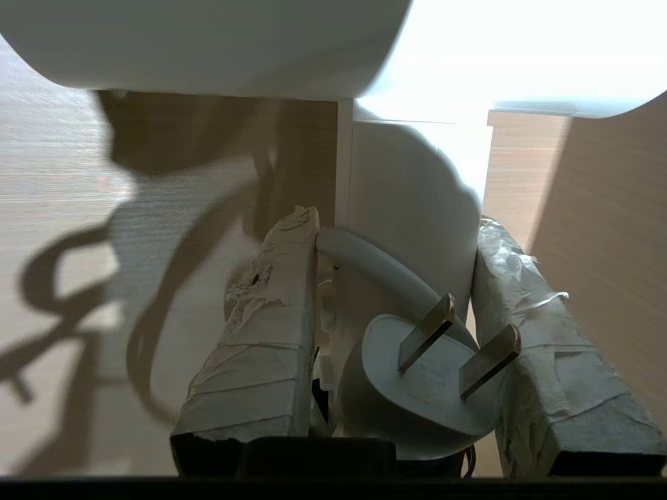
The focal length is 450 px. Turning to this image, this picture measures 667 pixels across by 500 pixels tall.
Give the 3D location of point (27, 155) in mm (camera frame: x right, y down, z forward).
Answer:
(-81, -25, 121)

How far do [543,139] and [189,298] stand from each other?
0.15 m

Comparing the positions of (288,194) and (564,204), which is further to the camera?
(564,204)

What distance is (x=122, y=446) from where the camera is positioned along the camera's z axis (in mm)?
175

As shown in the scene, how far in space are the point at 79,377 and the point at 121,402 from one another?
0.02m

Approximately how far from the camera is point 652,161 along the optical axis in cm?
14.9

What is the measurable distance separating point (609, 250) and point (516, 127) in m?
0.06

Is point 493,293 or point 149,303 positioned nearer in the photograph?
point 493,293

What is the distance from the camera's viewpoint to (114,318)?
150 mm

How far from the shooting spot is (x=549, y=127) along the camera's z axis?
177 millimetres

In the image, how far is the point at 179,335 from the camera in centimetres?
16.2

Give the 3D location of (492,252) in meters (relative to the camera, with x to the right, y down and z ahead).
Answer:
(0.044, 0.001, 0.122)

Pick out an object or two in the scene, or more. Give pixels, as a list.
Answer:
- plug (422, 374)

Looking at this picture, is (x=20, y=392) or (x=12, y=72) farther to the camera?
(x=20, y=392)

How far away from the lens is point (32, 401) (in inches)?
6.02

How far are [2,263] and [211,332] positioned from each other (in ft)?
0.22

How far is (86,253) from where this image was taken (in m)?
0.14

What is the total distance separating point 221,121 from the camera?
135 mm
